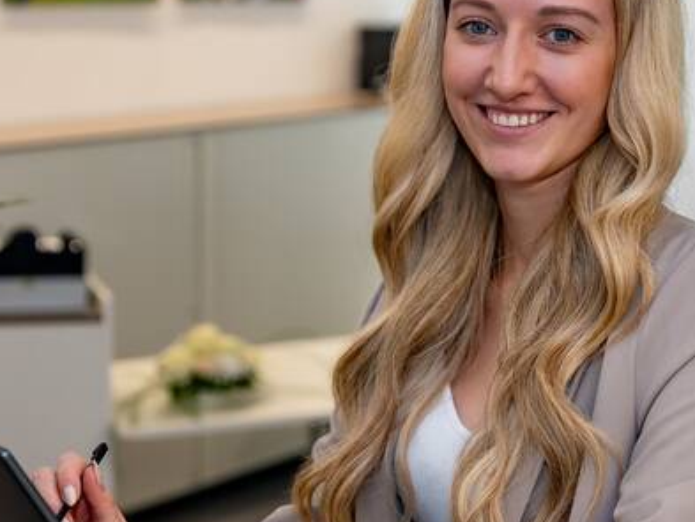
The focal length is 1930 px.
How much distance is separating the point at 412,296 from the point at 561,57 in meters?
0.37

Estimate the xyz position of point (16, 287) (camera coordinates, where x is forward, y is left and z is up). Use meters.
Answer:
(4.72, 0.81, -0.06)

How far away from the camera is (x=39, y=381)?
185 inches

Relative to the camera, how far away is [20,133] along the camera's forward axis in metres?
6.08

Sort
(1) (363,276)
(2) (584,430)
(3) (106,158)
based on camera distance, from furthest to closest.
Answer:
(1) (363,276)
(3) (106,158)
(2) (584,430)

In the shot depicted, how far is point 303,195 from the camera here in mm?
6985

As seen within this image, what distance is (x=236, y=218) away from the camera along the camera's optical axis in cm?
668

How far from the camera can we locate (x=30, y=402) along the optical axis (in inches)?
185

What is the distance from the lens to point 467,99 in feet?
7.43

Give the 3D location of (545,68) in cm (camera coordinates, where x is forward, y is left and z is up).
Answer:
(217, -22, 22)

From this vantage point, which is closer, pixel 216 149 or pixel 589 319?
pixel 589 319

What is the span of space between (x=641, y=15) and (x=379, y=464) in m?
0.61

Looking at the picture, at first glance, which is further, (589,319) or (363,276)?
(363,276)

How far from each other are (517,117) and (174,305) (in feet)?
14.3

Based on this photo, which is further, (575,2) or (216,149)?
(216,149)

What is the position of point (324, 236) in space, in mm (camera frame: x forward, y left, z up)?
(7138, 85, 91)

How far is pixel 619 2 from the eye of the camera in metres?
2.16

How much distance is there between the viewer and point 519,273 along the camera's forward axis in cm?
233

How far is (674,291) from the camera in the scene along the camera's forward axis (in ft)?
6.82

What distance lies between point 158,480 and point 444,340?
4.31 metres

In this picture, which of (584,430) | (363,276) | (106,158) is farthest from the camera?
(363,276)

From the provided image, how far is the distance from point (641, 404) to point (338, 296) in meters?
5.29

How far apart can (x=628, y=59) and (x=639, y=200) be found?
160mm
